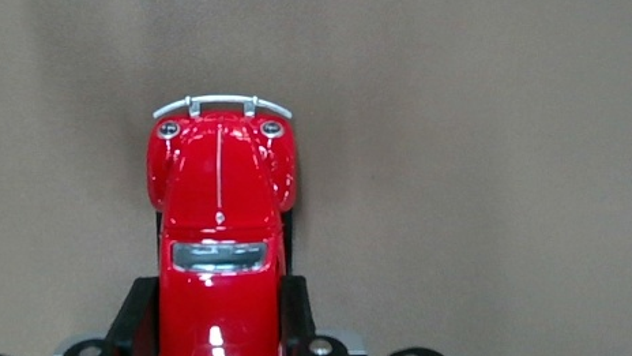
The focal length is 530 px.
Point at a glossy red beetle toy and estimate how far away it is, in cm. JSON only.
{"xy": [219, 161], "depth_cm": 14.8}
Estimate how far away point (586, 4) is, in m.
0.171
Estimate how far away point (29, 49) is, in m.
0.168
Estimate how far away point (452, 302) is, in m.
0.182
